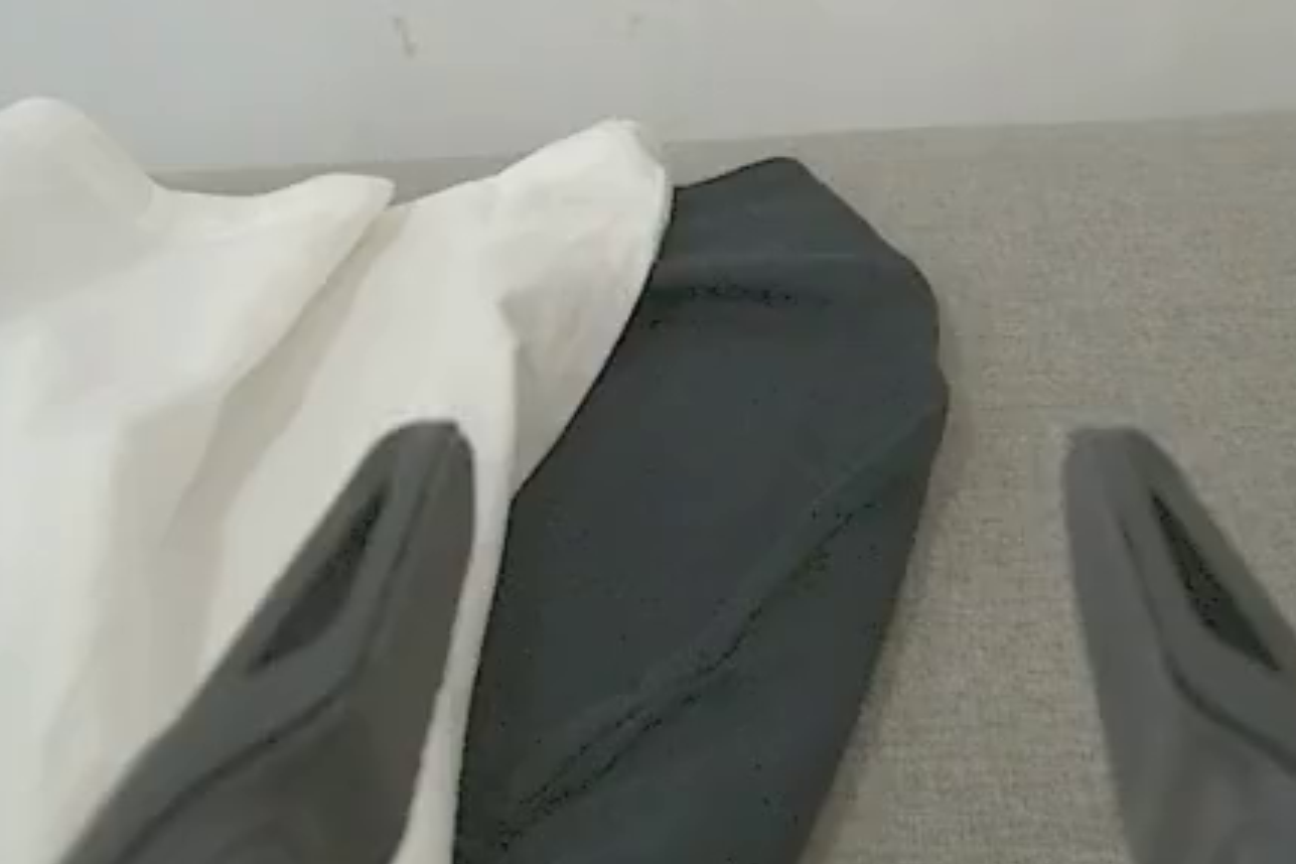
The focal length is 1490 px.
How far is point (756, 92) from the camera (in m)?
0.675
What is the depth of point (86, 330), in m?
0.416
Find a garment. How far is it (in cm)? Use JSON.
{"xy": [711, 536], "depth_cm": 31.4}
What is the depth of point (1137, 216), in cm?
43.5
